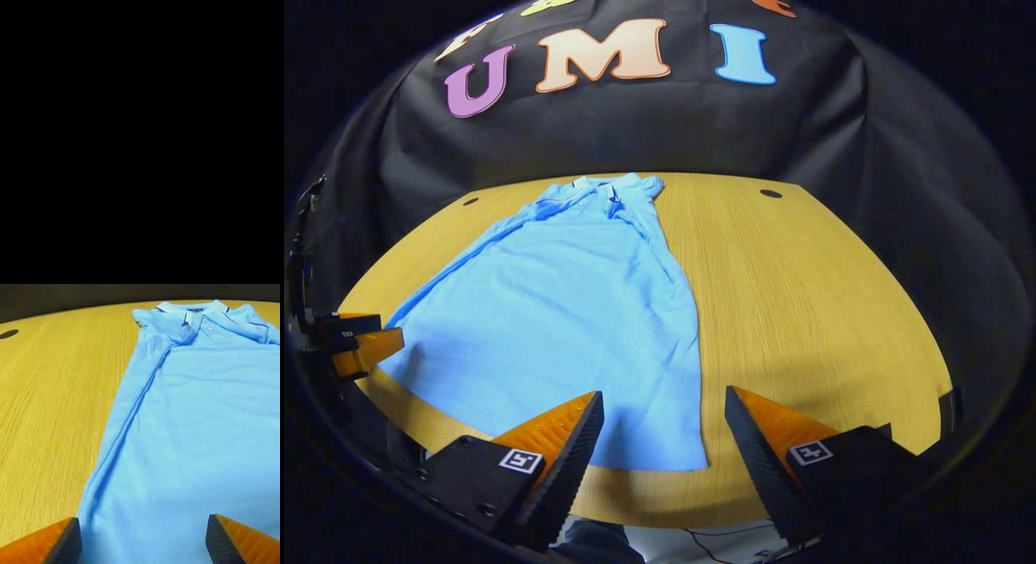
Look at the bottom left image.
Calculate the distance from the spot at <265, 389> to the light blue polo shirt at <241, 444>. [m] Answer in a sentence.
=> The actual distance between the spot at <265, 389> and the light blue polo shirt at <241, 444> is close to 0.100 m.
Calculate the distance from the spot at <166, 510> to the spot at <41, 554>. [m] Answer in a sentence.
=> The actual distance between the spot at <166, 510> and the spot at <41, 554> is close to 0.099 m.
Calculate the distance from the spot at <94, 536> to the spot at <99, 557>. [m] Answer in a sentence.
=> The actual distance between the spot at <94, 536> and the spot at <99, 557> is close to 0.019 m.
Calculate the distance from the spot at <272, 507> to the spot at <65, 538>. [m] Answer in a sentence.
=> The actual distance between the spot at <272, 507> and the spot at <65, 538> is close to 0.145 m.
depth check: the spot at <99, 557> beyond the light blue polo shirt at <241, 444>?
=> no
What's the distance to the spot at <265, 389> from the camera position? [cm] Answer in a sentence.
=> From where the picture was taken, the spot at <265, 389> is about 26.2 cm away.
